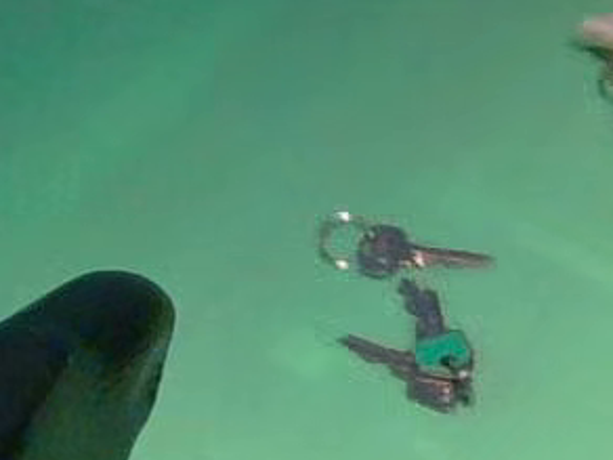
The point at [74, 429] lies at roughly 0.07 m from the camera.
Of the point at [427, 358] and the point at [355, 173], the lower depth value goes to the point at [427, 358].
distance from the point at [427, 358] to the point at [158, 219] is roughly 0.14 m
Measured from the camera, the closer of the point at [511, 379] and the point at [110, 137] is the point at [511, 379].
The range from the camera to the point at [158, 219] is 0.36 m.
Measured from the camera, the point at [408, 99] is 0.39 m away.
